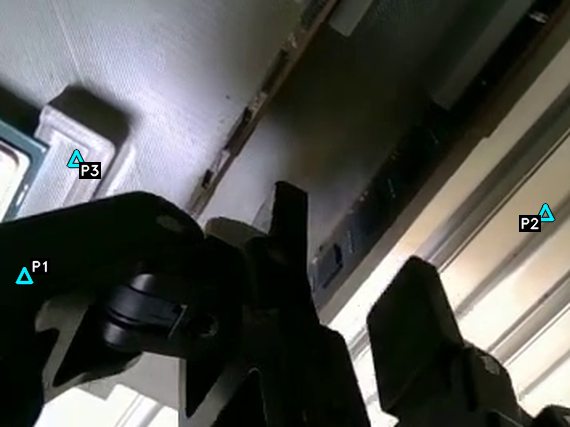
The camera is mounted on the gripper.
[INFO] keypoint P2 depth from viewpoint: 6.7 in.
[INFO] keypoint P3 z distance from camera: 5.9 in.
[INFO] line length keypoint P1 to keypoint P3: 2.7 in.
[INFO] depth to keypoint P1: 3.4 in.
